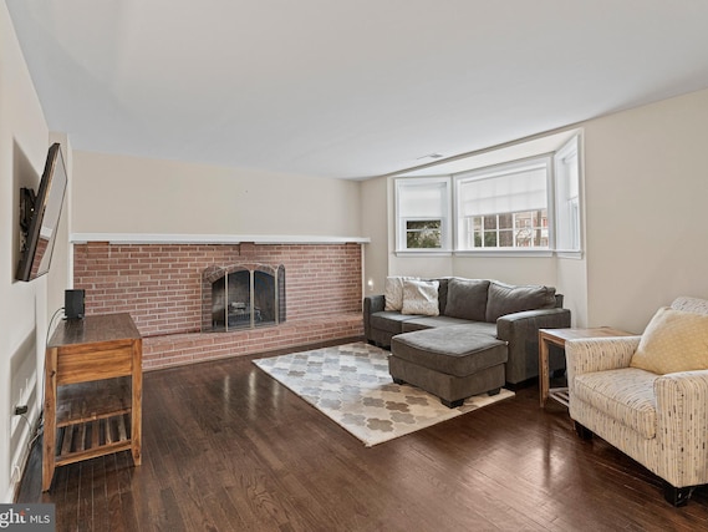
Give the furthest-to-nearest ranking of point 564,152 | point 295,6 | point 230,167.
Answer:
point 230,167, point 564,152, point 295,6

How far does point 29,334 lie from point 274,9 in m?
2.44

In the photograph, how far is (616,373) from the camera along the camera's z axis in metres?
2.32

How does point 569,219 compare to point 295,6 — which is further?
point 569,219

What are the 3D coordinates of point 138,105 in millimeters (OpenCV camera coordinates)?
(-1607, -1203, 2976)

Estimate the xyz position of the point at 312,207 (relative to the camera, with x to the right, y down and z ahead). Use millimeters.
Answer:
(-595, -861, 5751)

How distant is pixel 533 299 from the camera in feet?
12.2

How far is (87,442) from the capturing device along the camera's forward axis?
247 centimetres

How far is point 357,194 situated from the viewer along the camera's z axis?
616 centimetres

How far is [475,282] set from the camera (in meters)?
4.52

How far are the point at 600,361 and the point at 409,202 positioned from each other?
3681mm

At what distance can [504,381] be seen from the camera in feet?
10.7

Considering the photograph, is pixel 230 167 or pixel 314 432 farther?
pixel 230 167

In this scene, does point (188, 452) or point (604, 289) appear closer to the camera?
point (188, 452)

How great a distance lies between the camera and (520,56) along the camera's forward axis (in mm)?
2223

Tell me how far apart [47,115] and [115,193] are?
135cm

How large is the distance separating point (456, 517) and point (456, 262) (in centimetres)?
390

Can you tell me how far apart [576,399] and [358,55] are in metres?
2.47

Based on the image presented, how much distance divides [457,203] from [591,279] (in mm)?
2278

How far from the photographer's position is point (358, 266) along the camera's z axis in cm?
611

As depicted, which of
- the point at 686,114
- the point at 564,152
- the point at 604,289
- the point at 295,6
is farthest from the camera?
the point at 564,152

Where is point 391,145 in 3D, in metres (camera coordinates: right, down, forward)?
(0.40, -1.27, 4.09)

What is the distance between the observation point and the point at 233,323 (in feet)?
16.3
